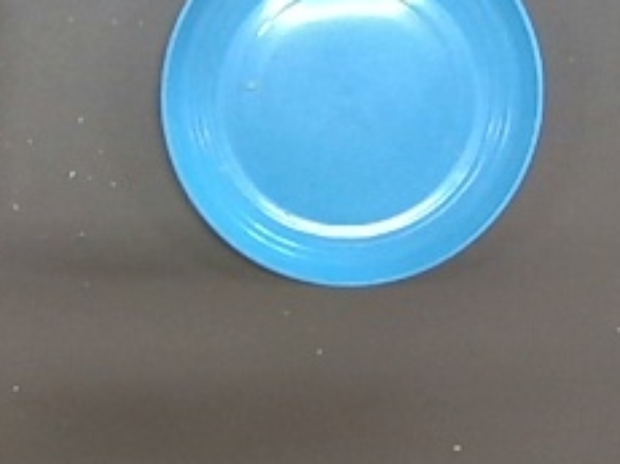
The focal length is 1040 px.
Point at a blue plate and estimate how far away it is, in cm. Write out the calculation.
Pixel: (355, 63)
Endpoints: (162, 95), (540, 95)
Size in pixels = 540 − 162 = 378 px
Physical size ≈ 19.6 cm
Distance = focal length × physical size / size in pixels = 1040 × 19.6 / 378 = 53.9 cm
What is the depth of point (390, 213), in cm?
56.7
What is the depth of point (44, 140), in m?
0.566
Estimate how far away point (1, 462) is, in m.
0.602
